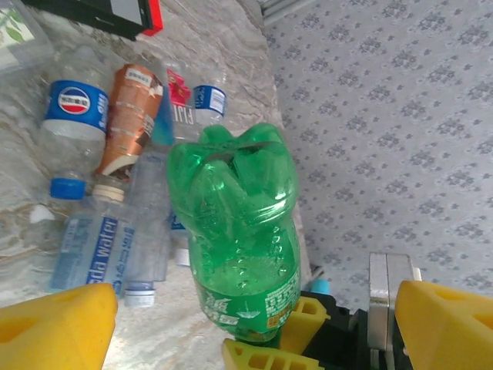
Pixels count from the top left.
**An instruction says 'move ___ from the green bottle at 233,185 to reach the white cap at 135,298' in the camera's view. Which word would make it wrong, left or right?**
right

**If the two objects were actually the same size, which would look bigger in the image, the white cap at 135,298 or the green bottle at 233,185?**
the green bottle

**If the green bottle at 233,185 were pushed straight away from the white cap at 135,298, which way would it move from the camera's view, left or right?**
right

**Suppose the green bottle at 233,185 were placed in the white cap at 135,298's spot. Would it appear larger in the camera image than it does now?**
no

